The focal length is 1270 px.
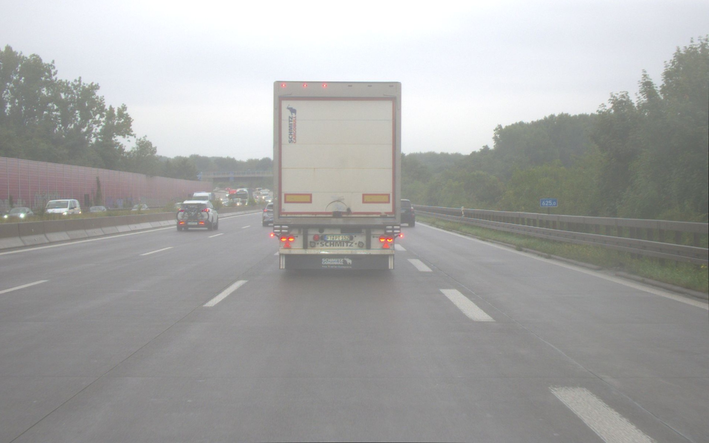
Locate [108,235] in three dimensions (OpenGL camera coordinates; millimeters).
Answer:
(-9744, -732, -50526)

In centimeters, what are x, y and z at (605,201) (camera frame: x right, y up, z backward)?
(1035, 61, -5179)

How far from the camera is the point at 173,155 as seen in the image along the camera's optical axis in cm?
2428

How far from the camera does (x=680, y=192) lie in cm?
4108

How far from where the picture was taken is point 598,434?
833 centimetres

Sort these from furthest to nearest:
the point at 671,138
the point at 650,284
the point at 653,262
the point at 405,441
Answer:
the point at 671,138
the point at 653,262
the point at 650,284
the point at 405,441

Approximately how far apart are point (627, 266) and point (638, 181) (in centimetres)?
2143

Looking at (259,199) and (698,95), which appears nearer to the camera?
(259,199)

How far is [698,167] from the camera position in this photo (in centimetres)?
4036

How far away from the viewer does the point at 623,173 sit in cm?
5116

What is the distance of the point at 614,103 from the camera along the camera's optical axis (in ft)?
168

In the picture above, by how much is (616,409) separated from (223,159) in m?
15.9

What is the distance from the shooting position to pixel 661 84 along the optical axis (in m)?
42.1

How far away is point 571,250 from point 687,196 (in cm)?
702

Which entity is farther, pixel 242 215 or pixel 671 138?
pixel 671 138

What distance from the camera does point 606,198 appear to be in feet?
172

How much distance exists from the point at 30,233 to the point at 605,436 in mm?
35293

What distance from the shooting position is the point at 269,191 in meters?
24.7

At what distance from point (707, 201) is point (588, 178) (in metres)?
22.0

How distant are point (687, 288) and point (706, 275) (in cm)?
92

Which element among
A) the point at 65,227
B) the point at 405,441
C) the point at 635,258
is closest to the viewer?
the point at 405,441

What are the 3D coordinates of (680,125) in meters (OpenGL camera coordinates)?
(10.78, 2.98, -41.55)

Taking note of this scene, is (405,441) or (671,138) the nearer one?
(405,441)
